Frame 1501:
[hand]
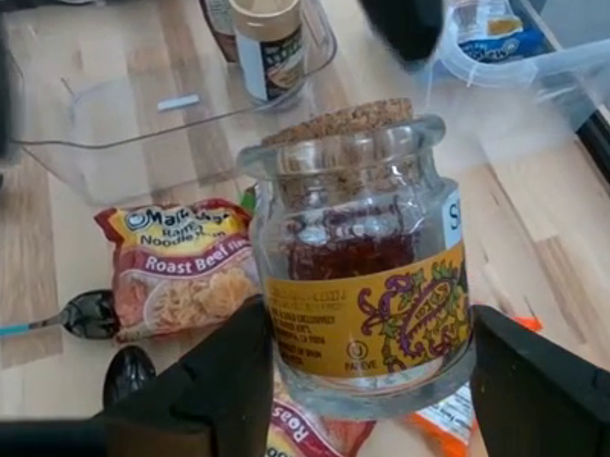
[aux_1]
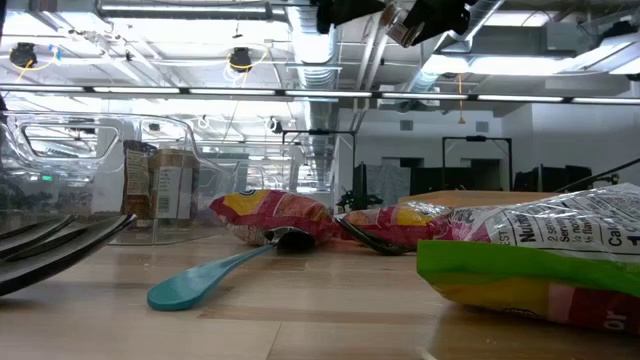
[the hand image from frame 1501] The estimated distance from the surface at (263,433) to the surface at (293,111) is 365 mm.
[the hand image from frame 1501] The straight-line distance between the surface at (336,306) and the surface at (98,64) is 530 mm.
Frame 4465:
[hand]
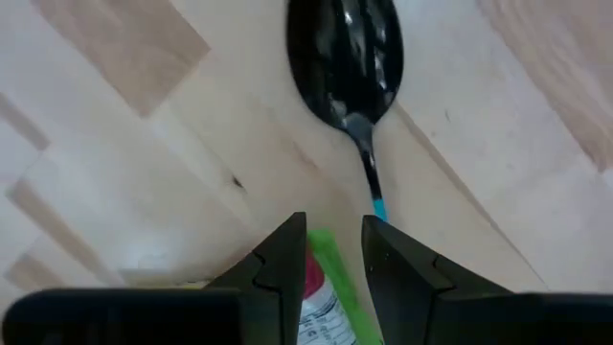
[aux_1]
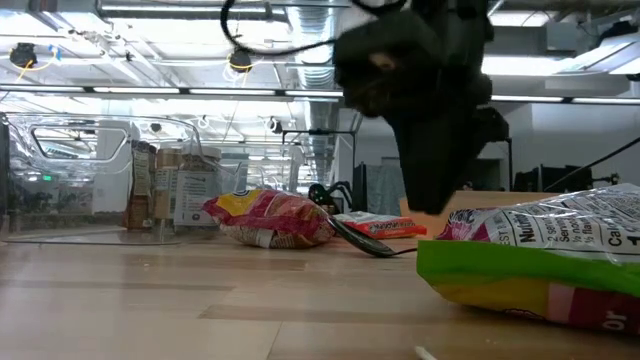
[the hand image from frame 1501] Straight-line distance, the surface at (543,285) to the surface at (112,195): 377 mm.
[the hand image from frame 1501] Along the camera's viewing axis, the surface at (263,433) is 88 mm out.
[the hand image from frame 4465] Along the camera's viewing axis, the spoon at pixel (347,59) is 116 mm out.
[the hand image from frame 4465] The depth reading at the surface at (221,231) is 154 mm.
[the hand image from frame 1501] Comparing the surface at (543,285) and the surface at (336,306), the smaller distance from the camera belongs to the surface at (336,306).
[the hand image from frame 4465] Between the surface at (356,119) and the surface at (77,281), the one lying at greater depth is the surface at (77,281).
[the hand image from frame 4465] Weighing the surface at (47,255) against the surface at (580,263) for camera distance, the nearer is the surface at (580,263).
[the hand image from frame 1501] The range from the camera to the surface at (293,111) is 426 mm.
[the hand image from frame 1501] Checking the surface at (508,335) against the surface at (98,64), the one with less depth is the surface at (508,335).
